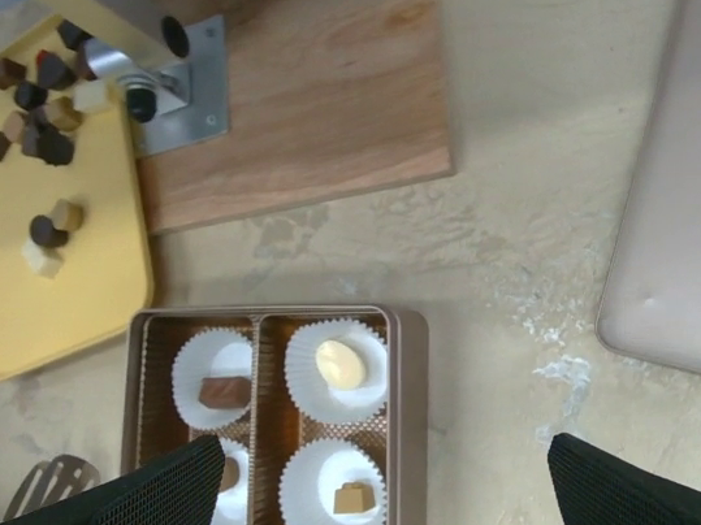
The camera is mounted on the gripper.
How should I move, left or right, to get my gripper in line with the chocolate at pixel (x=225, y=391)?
left
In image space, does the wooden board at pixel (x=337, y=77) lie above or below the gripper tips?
above
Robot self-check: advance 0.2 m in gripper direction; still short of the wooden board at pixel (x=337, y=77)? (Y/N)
Y
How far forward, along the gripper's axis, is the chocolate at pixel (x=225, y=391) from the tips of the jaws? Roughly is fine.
about 0.17 m
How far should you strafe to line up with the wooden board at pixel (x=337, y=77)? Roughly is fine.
0.03 m to the left
